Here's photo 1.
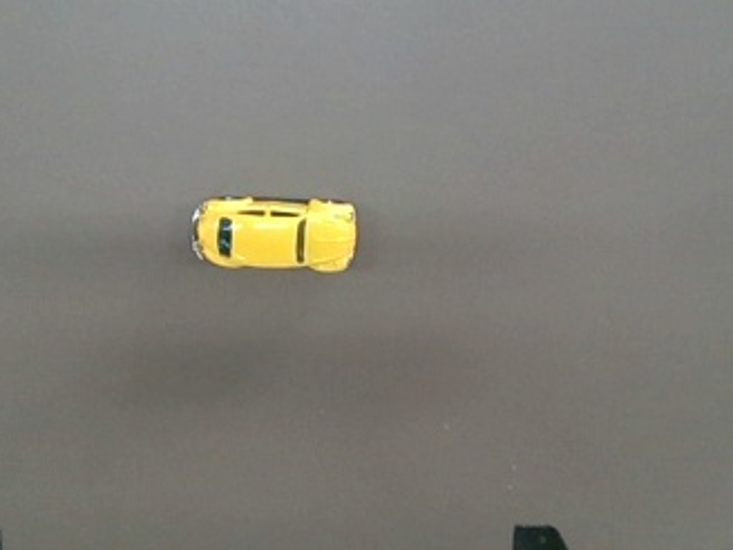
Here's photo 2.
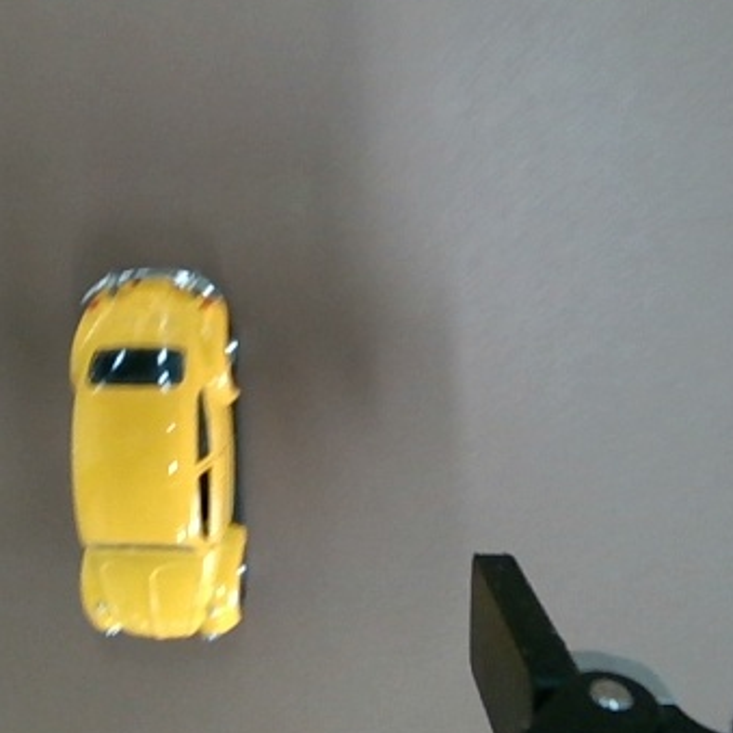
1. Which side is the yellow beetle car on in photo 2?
Left
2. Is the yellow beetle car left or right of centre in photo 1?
Left
